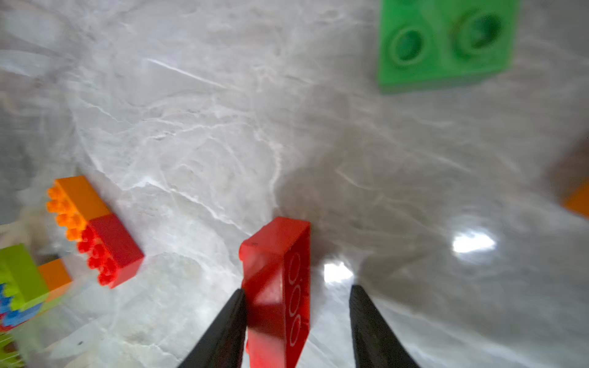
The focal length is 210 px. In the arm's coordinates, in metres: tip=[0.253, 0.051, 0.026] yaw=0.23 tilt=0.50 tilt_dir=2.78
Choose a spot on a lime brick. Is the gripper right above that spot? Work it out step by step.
Lime brick: at (446, 41)
Going straight down, the gripper lands at: (294, 301)
Offset right in the image ≈ 0.046 m
Offset up in the image ≈ 0.092 m
Image right, in the arm's axes = (cos(yaw), sin(yaw)) = (cos(0.23), sin(0.23)) = (0.974, 0.228)
Image up, in the arm's axes = (-sin(yaw), cos(yaw)) = (-0.228, 0.974)
Move = offset right * image right + offset up * image up = 0.046 * (0.974, 0.228) + 0.092 * (-0.228, 0.974) = (0.024, 0.100) m
Target = tip + move = (0.253, 0.051) + (0.024, 0.100) = (0.277, 0.151) m
Length of the move = sqrt(0.024^2 + 0.100^2) = 0.103 m
Lined up (within 0.02 m)? 0.103 >= 0.02, so no
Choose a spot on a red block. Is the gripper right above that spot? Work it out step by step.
Red block: at (275, 253)
Going straight down, the gripper lands at: (294, 301)
Offset right in the image ≈ -0.003 m
Offset up in the image ≈ 0.026 m
Image right, in the arm's axes = (cos(yaw), sin(yaw)) = (cos(0.23), sin(0.23)) = (0.974, 0.228)
Image up, in the arm's axes = (-sin(yaw), cos(yaw)) = (-0.228, 0.974)
Move = offset right * image right + offset up * image up = -0.003 * (0.974, 0.228) + 0.026 * (-0.228, 0.974) = (-0.009, 0.025) m
Target = tip + move = (0.253, 0.051) + (-0.009, 0.025) = (0.244, 0.076) m
Length of the move = sqrt((-0.009)^2 + 0.025^2) = 0.027 m
Lined up (within 0.02 m)? 0.027 >= 0.02, so no
